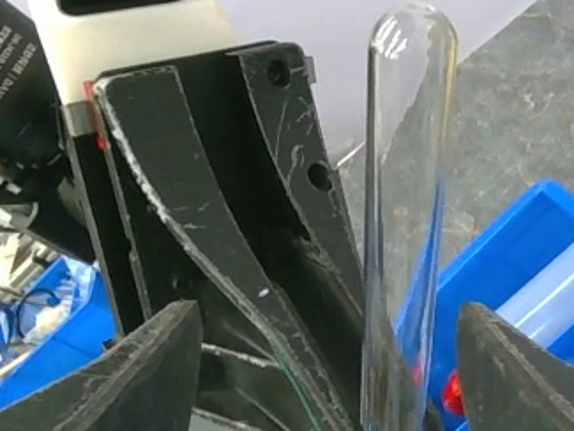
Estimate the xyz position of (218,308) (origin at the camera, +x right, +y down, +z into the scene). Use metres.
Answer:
(-0.019, 0.026, 0.199)

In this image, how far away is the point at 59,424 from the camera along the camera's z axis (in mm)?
83

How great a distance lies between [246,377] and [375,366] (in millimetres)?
60

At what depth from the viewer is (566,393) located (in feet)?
0.289

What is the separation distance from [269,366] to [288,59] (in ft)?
0.290

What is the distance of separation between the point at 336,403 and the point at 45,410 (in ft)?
0.284

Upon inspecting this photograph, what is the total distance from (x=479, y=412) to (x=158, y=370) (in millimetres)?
56

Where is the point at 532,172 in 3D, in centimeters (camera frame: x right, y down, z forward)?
(21.6, -3.8, 59.3)

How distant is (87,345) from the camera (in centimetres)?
97.2

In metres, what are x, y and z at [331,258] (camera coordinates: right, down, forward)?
(0.012, 0.012, 0.186)

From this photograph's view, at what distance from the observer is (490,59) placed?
2.379 feet

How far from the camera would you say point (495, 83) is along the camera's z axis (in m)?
0.698

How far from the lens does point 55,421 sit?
85 mm

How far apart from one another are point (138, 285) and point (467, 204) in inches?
18.82

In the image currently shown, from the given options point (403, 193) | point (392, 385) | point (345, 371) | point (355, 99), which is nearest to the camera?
point (403, 193)

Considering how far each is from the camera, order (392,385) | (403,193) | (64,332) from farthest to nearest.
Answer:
(64,332) → (392,385) → (403,193)

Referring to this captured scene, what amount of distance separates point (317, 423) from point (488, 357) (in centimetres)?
6.6

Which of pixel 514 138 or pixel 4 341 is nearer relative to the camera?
pixel 514 138

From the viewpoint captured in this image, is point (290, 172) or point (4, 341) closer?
point (290, 172)

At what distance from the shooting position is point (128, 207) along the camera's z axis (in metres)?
0.194

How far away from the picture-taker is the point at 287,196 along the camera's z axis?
194 millimetres

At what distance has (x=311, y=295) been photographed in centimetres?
19.2

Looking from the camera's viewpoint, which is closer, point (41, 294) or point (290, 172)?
point (290, 172)
